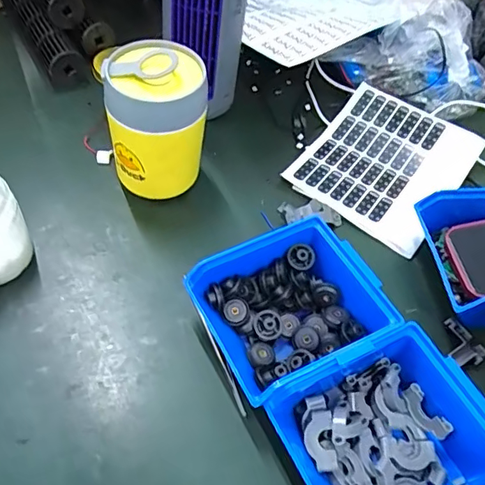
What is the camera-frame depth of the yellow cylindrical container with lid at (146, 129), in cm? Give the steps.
Edges: (147, 39), (171, 198)
True span parallel to the image plane ≈ 15.8 cm
Span in the image = sqrt((171 - 147)^2 + (198 - 39)^2) = 161 px
Focal length ≈ 480 px
Depth = focal length * true span / span in the image = 480 * 15.8 / 161 = 47.1 cm
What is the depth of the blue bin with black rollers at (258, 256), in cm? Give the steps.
Edges: (217, 344), (362, 259)
True span parallel to the image plane ≈ 14.0 cm
Span in the image = sqrt((362 - 217)^2 + (344 - 259)^2) = 168 px
Depth = focal length * true span / span in the image = 480 * 14.0 / 168 = 40.0 cm
